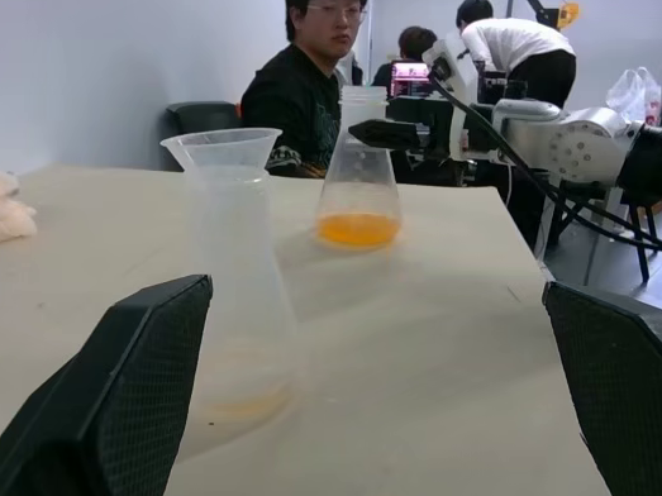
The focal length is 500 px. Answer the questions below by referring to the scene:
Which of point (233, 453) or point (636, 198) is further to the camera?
point (636, 198)

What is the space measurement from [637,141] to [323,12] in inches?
31.15

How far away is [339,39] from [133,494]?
1072mm

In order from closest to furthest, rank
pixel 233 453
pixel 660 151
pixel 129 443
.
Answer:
1. pixel 129 443
2. pixel 233 453
3. pixel 660 151

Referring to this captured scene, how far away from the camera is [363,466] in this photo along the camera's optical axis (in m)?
0.227

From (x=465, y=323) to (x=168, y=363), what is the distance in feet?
0.992

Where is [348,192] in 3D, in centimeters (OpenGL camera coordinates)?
(1.6, 5.1, -46.9)

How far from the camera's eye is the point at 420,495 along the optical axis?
210 mm

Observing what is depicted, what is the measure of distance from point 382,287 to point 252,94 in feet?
2.553

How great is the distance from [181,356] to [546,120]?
0.375m

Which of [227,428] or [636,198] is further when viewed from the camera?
[636,198]

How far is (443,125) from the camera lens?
1.370 feet

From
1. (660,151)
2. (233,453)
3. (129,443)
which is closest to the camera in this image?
(129,443)

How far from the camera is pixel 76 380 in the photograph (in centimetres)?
6.2

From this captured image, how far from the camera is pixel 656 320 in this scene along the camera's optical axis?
72 mm

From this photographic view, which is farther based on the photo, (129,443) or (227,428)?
(227,428)

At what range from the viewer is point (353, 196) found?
0.468m

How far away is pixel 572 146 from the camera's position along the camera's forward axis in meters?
0.373

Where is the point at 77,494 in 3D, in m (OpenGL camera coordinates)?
(-0.030, -0.029, -0.058)

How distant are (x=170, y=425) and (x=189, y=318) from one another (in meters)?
0.019

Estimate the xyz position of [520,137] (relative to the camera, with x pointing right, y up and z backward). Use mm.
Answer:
(150, 88, -394)

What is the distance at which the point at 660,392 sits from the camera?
6.4cm

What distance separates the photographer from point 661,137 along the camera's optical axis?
354 millimetres
